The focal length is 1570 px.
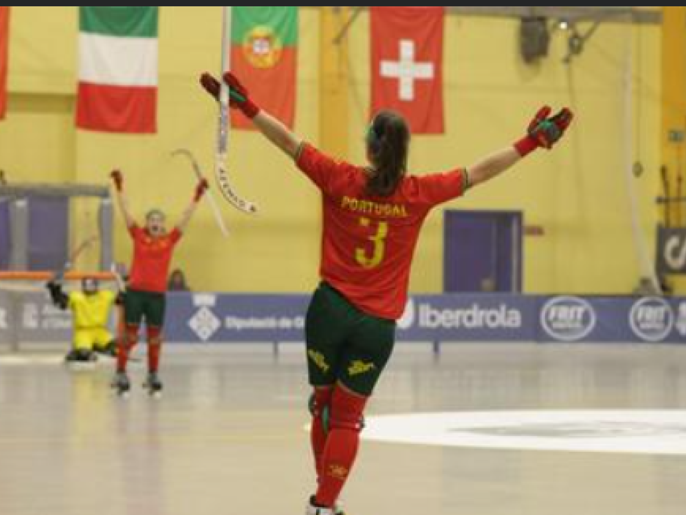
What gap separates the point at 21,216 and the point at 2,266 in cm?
114

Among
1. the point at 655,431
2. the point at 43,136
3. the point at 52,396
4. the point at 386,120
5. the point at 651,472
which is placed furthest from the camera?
the point at 43,136

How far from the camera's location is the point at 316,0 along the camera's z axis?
3546cm

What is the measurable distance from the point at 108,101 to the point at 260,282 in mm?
7789

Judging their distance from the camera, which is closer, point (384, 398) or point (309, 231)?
point (384, 398)

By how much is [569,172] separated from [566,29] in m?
3.73

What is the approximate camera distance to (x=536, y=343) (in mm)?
34470

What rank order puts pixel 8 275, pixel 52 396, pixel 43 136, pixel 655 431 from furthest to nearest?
pixel 43 136
pixel 8 275
pixel 52 396
pixel 655 431

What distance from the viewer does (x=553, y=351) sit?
1315 inches

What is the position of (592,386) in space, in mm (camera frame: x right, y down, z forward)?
(3544, 1836, 22249)

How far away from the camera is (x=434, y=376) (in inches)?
976

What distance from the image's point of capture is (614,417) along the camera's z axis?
16.8m

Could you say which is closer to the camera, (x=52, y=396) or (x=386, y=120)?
(x=386, y=120)

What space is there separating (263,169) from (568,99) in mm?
8551

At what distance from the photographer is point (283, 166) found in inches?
1499

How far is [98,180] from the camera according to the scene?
36.6 metres

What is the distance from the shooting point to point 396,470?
38.4ft

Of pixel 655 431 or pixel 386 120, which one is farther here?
pixel 655 431

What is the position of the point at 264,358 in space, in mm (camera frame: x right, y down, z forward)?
(-1515, 1949, 30248)

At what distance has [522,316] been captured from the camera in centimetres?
3423

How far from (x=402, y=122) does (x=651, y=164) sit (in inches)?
1357

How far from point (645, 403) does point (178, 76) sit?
68.1 ft

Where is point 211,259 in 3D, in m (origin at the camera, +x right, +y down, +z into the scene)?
(-3.16, 0.05, 37.65)
